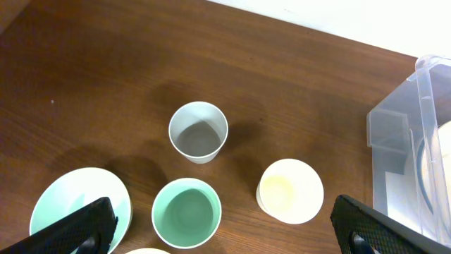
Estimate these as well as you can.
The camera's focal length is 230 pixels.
For alignment with the green cup at (x=187, y=211), the direction of travel is left.
In the eye-in-hand camera, the up/down gap between the gripper's aim and the green cup at (x=187, y=211) is 18.4 cm down.
The approach depth from the fingertips to the green cup at (x=187, y=211) is about 17.4 cm.
